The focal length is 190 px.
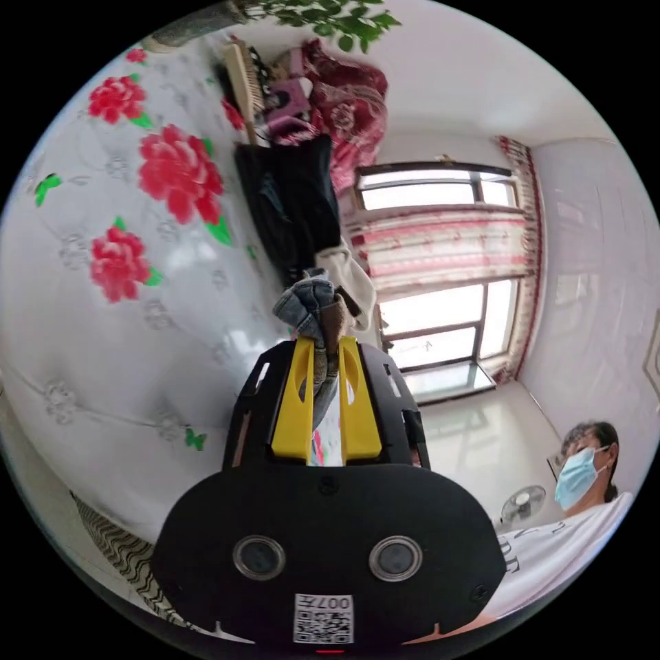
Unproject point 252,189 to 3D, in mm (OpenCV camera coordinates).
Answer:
(-199, -366, 379)

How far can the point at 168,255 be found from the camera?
0.601 feet

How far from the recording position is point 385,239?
1739 mm

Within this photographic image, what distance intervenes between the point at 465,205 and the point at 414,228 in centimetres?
69.7

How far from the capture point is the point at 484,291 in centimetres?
202.5

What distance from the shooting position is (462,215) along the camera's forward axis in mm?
1503

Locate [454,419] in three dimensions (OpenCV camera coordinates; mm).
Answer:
(1644, 1116, 2120)

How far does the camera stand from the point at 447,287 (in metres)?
1.887

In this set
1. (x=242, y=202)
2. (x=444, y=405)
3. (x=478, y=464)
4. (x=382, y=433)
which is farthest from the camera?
(x=444, y=405)

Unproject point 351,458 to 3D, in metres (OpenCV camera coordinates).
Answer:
(0.007, 0.045, 0.061)

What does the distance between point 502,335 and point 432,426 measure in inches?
71.56

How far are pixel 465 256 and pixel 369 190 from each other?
1262 millimetres

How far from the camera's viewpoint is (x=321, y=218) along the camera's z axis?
1.510 feet

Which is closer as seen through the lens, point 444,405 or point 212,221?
point 212,221

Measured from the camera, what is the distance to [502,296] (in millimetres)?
2032

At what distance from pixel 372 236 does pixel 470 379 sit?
7.958 feet

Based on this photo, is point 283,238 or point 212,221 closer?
point 212,221

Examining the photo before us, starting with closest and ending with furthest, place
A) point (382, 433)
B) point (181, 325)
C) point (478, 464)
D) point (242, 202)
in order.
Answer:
point (382, 433) → point (181, 325) → point (242, 202) → point (478, 464)

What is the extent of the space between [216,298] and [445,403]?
9.600ft

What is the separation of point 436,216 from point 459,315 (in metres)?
1.360

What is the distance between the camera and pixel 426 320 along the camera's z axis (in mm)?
2381

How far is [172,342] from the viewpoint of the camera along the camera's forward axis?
187mm

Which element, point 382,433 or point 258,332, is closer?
point 382,433
